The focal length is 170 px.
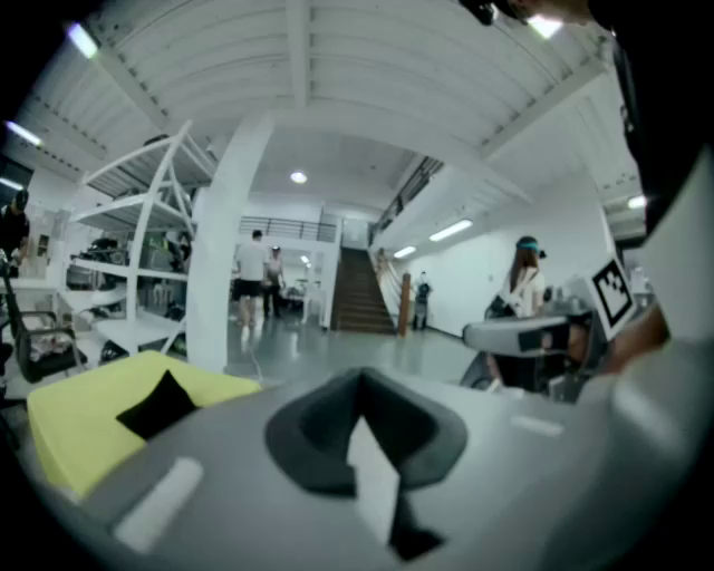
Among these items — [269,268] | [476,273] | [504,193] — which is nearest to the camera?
[504,193]

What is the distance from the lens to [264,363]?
1.408 m

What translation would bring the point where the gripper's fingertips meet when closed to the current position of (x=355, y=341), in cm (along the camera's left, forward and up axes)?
(5.5, 245.8, -83.2)

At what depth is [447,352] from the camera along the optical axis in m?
2.342

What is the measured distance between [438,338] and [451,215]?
2.575 metres

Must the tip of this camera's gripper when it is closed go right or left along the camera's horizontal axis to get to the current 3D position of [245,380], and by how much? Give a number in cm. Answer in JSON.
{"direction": "left", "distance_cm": 44.5}

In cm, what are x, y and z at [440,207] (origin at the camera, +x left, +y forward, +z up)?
(-151.1, 277.0, 144.1)

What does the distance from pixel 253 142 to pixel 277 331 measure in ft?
8.157

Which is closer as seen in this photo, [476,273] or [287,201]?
[476,273]

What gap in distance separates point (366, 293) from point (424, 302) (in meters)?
1.435

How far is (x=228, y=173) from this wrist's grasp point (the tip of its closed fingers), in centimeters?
163.3

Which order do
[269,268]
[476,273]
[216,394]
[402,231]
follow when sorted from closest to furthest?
[216,394]
[476,273]
[269,268]
[402,231]

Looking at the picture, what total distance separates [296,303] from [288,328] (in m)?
1.616

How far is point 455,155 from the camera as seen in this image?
54.80 inches

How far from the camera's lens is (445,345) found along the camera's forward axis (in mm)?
2749

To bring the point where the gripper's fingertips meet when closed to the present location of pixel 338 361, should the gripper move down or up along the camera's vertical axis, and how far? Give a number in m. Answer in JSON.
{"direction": "down", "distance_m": 0.802}

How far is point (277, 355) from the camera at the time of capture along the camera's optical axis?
164.9cm

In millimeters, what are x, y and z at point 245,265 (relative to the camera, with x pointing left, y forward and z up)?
(1861, 2480, 328)

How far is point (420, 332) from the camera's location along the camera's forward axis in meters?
3.704

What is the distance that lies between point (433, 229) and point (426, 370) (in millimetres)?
3288

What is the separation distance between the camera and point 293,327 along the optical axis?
2.917m

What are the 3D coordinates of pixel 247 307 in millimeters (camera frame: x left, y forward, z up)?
(1859, 2506, -361)

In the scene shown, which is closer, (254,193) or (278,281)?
(278,281)

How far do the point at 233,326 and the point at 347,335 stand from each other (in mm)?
1919

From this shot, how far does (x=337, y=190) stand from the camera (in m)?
6.430

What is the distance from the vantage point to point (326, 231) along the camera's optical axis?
669.9 centimetres
